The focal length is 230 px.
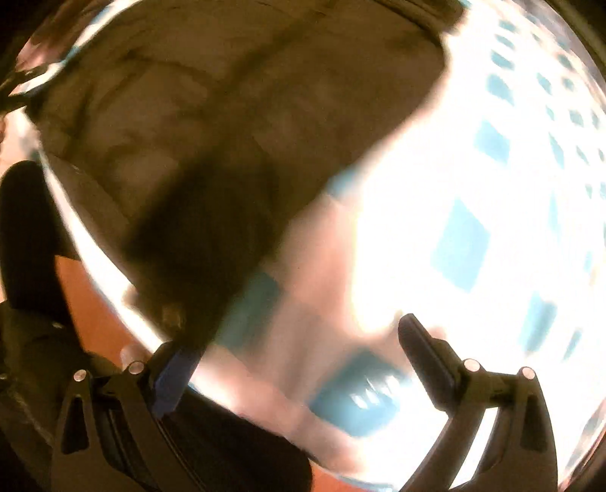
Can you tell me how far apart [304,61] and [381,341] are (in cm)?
17.4

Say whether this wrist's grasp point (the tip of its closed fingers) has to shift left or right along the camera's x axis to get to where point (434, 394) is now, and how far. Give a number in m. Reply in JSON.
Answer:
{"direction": "right", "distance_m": 0.048}

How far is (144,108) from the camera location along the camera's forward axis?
0.112 m

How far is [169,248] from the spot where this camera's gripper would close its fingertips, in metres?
0.088

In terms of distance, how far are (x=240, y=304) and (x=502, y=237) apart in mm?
165

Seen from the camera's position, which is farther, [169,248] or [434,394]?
[169,248]

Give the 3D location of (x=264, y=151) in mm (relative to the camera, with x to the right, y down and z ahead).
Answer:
(-21, -53, 114)

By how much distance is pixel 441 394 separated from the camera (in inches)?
2.40

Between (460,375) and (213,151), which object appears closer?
(460,375)

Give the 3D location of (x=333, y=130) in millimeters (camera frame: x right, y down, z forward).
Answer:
(16, -65, 113)

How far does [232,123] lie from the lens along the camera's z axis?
114 mm

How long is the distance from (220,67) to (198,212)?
0.338 feet

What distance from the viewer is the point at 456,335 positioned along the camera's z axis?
10.7 cm

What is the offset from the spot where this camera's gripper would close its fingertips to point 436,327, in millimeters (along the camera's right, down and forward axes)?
(72, 6, -21)

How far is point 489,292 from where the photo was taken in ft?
0.347

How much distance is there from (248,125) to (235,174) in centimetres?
3.0

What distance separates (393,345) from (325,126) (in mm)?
124

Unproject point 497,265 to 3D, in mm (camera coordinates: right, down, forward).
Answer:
(119, 9, 106)

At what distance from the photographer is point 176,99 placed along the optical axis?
0.113m

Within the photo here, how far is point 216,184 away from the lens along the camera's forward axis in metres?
0.117

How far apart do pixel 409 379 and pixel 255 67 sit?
0.214 m

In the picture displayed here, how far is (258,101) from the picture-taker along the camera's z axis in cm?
11.3

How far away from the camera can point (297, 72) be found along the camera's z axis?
11.2 cm
